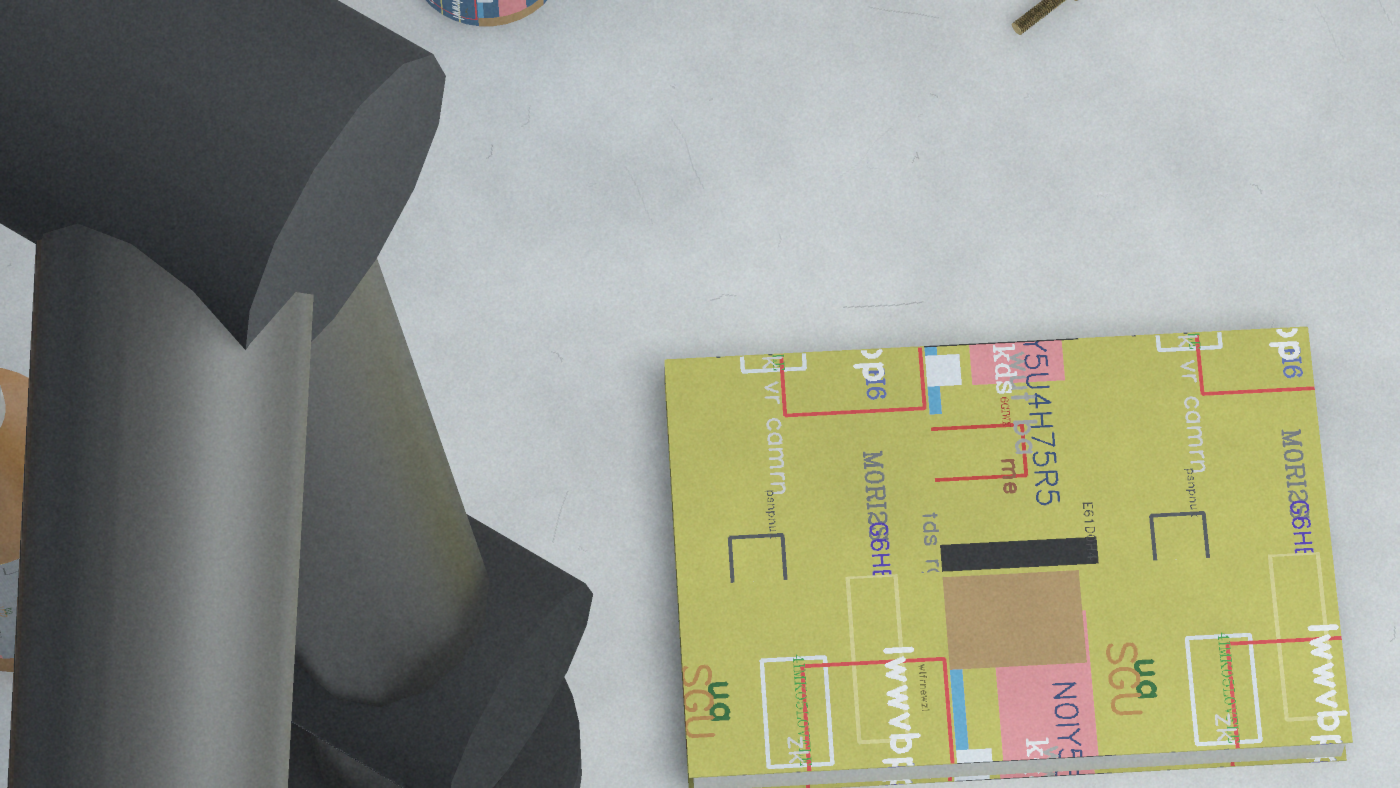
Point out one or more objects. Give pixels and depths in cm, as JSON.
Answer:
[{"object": "book", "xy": [1004, 561], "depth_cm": 206.5}]

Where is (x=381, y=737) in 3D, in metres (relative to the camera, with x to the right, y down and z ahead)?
(-0.107, 0.116, 1.877)

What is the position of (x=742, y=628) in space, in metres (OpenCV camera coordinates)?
(0.016, 0.087, 2.055)

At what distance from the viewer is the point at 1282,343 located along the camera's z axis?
2.099 metres

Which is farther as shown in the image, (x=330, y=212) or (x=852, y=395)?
(x=852, y=395)

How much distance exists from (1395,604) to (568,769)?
31.9 centimetres

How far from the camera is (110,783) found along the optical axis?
1393 millimetres

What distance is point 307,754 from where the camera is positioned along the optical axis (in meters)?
2.021

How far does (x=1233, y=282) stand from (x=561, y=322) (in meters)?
0.258

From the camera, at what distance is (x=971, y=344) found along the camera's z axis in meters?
2.100

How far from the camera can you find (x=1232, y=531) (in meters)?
2.070

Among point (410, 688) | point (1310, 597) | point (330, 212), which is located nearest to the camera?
point (330, 212)

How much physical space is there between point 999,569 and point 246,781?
69.7 centimetres

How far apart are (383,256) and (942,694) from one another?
281mm

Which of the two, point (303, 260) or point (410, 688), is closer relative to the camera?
point (303, 260)

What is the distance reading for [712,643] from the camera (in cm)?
205.2

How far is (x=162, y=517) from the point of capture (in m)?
1.393

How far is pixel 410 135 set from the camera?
1.433 m
